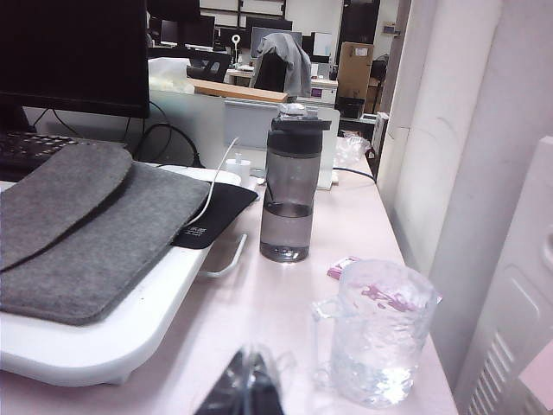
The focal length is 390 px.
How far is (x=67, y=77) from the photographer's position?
56.5 centimetres

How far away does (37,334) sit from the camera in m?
0.29

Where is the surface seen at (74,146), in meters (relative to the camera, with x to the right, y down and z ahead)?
(-0.283, -0.084, 0.535)

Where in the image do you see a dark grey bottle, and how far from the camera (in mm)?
(289,191), 495 mm

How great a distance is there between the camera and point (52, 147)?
0.60m

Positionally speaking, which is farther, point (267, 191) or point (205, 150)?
point (205, 150)

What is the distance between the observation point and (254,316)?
1.379ft

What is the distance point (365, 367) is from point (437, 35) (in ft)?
1.89

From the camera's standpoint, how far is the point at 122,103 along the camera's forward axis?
584 mm

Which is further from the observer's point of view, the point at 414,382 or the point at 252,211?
the point at 252,211

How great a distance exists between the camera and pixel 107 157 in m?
0.52

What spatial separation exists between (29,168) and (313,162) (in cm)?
38.5

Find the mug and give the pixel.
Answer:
(380,338)

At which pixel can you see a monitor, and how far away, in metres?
(73, 52), 0.552 metres

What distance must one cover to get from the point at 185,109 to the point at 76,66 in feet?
0.79

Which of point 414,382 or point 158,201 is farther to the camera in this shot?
point 158,201

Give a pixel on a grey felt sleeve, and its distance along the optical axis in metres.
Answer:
[79, 225], 0.420 metres

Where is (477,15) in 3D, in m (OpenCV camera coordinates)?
(0.235, -0.234, 0.479)

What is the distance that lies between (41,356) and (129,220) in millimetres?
191

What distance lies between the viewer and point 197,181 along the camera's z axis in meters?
0.53

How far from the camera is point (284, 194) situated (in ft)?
1.63
